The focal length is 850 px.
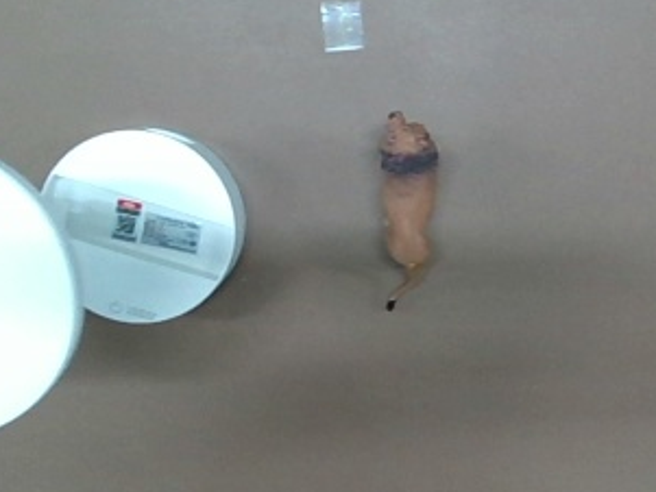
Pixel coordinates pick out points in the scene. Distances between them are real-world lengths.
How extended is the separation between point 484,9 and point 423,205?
13.1 centimetres

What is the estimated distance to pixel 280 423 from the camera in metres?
0.571

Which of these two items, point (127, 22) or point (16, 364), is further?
point (127, 22)

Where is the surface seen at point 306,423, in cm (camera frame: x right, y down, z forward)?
(-1.3, 11.8, 57.0)

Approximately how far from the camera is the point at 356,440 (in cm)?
57.0

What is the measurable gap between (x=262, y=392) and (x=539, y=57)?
28.2 centimetres

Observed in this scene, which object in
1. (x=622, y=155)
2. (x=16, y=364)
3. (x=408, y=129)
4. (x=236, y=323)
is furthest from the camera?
(x=236, y=323)

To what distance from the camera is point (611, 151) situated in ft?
1.722

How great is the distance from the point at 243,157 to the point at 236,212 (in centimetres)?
4.1

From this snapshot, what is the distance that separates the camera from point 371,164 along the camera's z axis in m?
0.537

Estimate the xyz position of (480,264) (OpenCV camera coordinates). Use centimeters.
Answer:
(10.0, 1.2, 54.4)

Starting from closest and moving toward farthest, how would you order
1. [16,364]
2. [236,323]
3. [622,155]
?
[16,364]
[622,155]
[236,323]

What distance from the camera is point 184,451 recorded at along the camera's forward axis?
579 millimetres

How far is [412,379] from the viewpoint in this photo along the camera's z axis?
560mm

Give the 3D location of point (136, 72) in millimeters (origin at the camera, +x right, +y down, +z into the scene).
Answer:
(-117, -107, 537)

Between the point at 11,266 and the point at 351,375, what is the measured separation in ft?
0.919

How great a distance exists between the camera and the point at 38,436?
1.917ft

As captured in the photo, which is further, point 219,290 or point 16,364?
point 219,290

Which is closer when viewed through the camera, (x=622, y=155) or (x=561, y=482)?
(x=622, y=155)

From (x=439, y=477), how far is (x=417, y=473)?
0.015m

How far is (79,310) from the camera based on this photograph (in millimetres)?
334

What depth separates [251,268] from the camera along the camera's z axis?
1.820 feet

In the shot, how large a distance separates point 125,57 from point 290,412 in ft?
0.820
